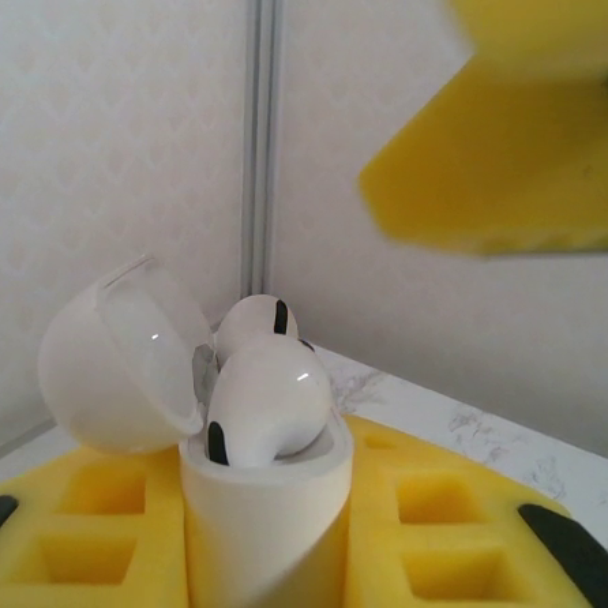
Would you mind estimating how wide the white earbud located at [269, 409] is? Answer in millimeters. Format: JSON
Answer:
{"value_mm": 14}
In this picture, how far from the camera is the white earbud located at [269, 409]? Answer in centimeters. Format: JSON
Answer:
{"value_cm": 6.0}
